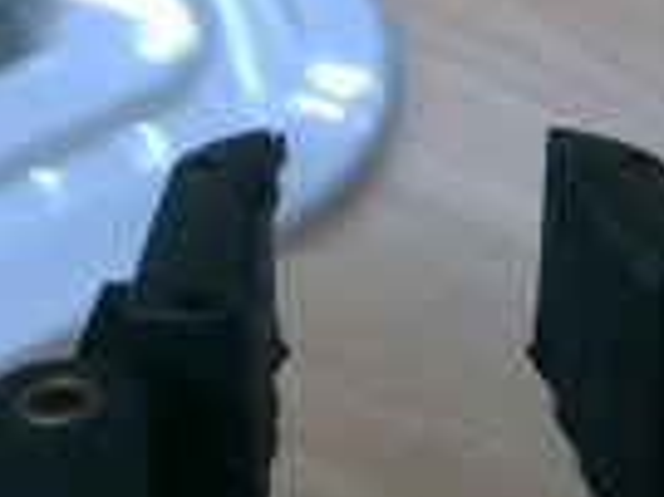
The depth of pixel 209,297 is 0.077 metres.
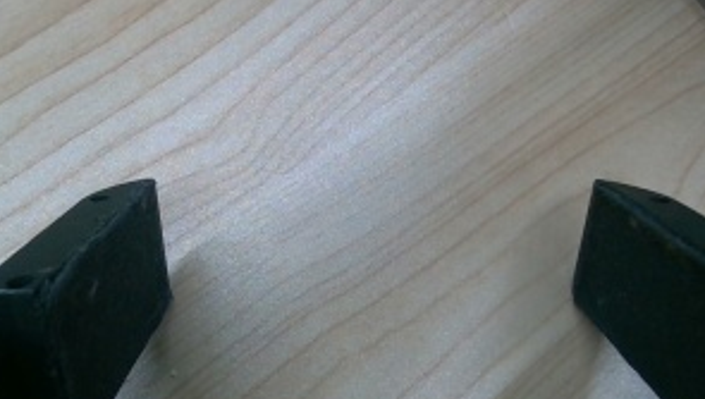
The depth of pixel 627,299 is 0.082 metres.
